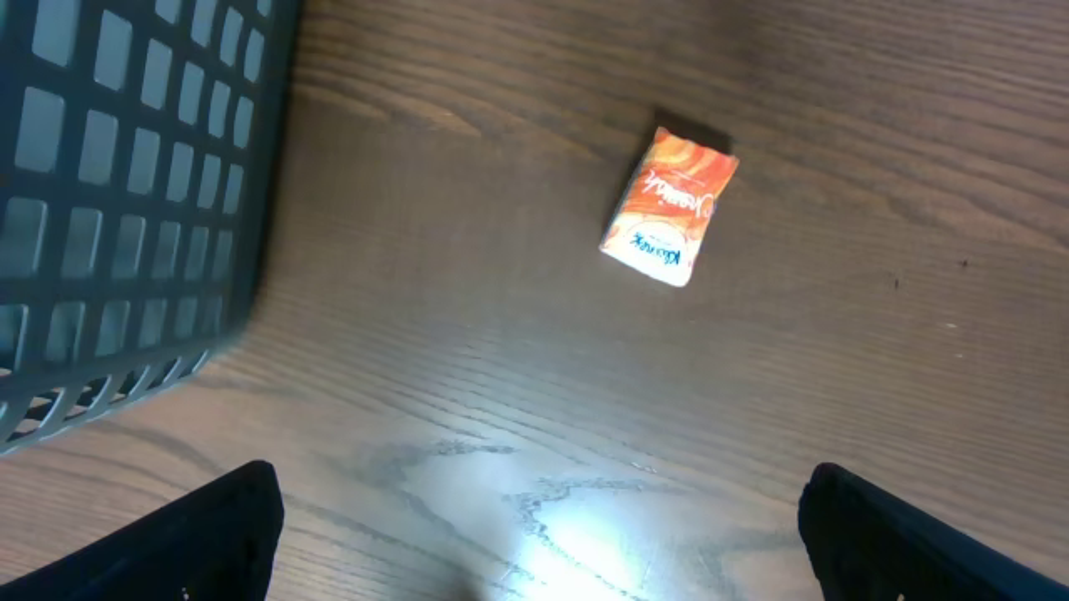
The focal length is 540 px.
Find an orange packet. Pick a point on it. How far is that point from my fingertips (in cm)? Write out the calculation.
Where the fingertips would meet: pixel (533, 493), depth ≈ 9.5 cm
Orange packet: pixel (685, 172), depth ≈ 28.4 cm
Forward = object depth − fingertip depth = 28.4 − 9.5 = 18.9 cm
Right of the fingertips ≈ 7.8 cm
Down from the fingertips ≈ -10.1 cm
Total distance = √(forward² + right² + down²) = √(18.9² + 7.8² + (-10.1)²) = 22.8 cm
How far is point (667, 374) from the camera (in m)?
0.321
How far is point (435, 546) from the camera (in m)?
0.338
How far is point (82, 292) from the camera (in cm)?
20.2
